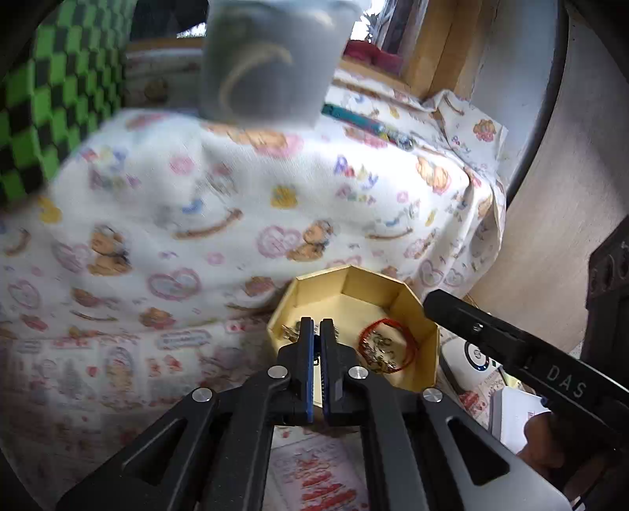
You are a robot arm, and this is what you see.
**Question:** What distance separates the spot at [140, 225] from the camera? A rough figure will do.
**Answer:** 0.10 metres.

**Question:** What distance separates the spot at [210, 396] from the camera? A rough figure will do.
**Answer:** 0.06 metres.

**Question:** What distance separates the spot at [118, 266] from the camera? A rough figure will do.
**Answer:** 0.11 metres.

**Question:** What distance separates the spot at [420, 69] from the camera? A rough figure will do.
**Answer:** 0.23 metres.

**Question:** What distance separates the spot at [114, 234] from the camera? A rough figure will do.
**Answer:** 0.09 metres.

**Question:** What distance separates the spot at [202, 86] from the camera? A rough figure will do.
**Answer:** 0.10 metres.

